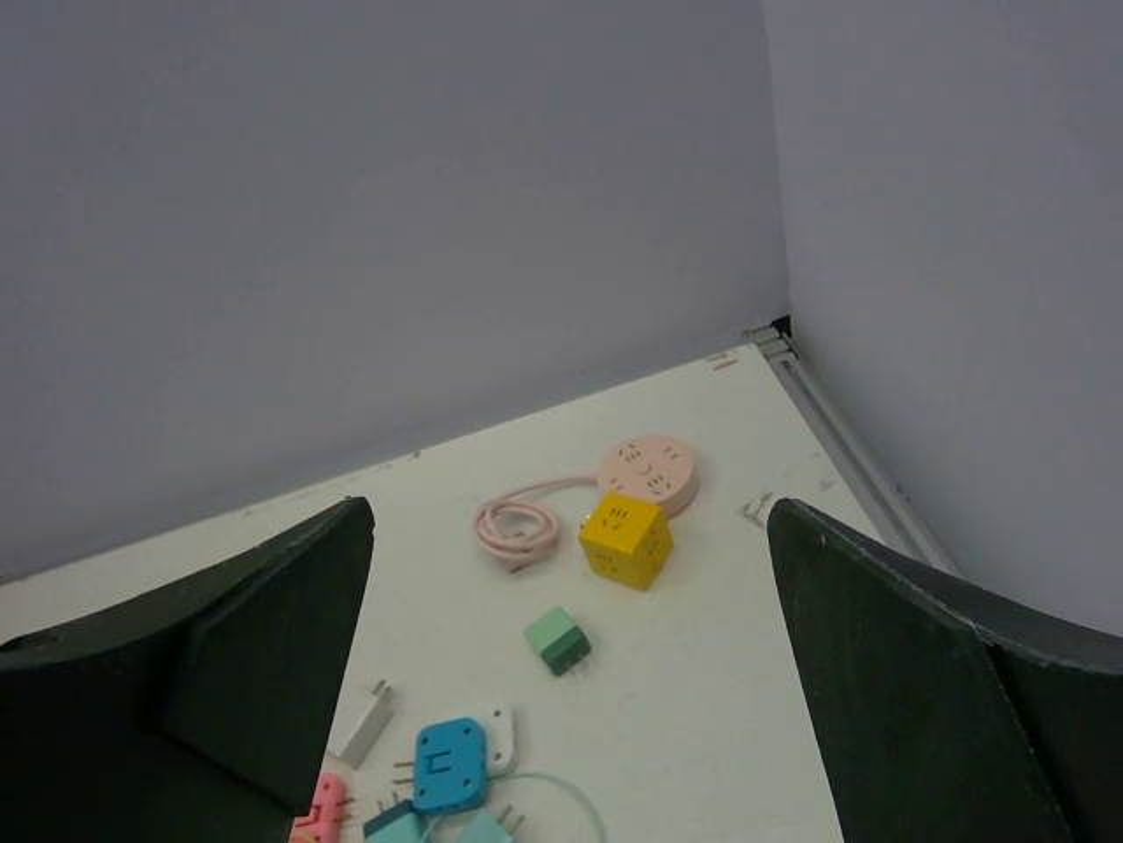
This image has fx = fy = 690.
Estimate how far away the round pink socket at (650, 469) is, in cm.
74.2
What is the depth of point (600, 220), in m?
0.762
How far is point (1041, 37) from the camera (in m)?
0.343
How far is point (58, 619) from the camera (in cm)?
83.0
